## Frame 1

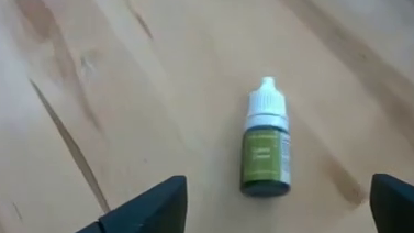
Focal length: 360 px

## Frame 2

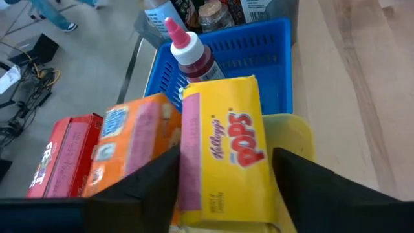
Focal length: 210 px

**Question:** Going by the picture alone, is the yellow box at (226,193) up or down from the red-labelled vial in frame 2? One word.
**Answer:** down

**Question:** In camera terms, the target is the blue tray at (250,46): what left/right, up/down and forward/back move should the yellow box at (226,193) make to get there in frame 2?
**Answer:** 0.040 m right / 0.110 m up / 0.154 m forward

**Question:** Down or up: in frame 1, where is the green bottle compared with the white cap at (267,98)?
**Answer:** down

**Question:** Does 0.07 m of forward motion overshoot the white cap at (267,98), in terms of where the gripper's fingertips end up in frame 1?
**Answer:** yes

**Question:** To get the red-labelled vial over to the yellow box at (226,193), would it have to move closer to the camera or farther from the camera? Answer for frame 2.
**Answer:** closer

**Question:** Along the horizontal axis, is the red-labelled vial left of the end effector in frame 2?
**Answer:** yes

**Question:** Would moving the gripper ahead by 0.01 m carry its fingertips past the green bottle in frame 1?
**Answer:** no

